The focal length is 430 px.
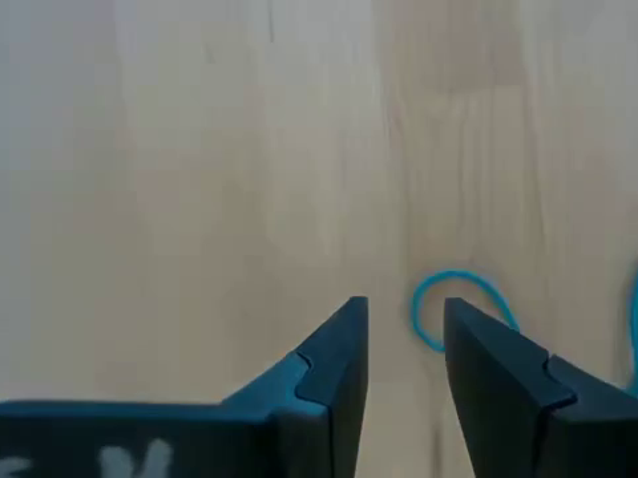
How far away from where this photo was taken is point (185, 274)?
16.6cm

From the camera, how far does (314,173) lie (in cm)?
15.6

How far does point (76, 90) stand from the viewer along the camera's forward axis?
17.5 cm

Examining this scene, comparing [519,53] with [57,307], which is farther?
[57,307]

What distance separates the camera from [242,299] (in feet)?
0.53

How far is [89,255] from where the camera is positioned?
174 millimetres

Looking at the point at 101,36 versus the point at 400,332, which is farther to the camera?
the point at 101,36

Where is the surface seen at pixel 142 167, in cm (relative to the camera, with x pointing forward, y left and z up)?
(17.0, 6.7, 2.7)

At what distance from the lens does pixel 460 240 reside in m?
0.14

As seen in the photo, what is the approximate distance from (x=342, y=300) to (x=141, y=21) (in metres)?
0.13

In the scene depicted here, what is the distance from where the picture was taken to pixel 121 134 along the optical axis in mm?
171

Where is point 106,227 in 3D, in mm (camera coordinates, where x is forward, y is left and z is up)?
(173, 81, 4)

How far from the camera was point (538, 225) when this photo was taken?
140 mm

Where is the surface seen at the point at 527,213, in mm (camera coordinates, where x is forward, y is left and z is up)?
(141, -71, 9)

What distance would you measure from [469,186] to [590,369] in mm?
74

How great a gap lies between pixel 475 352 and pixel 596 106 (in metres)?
0.11

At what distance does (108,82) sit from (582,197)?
0.587 feet

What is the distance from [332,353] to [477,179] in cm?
9.6

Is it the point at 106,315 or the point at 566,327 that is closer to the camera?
the point at 566,327

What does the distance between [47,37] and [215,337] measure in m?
0.14

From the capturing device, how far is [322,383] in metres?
0.06
